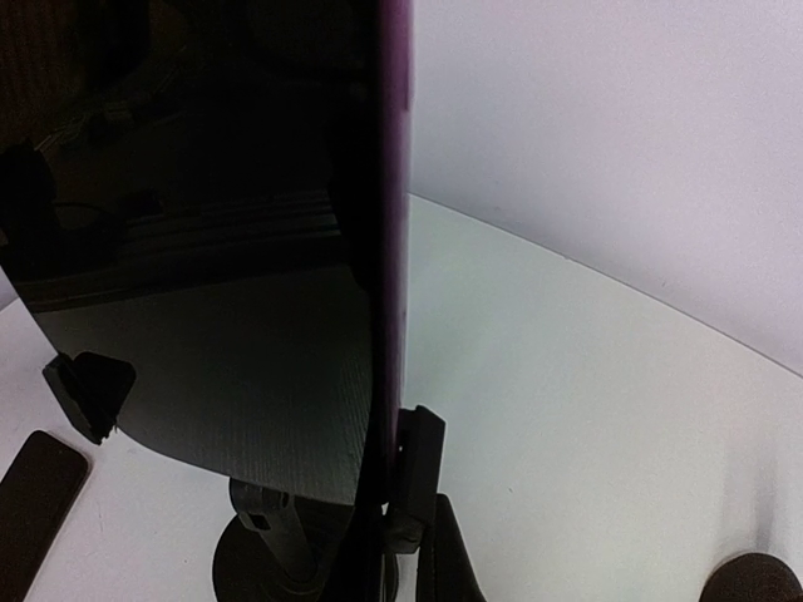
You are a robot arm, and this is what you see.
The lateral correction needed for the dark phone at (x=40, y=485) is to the left.
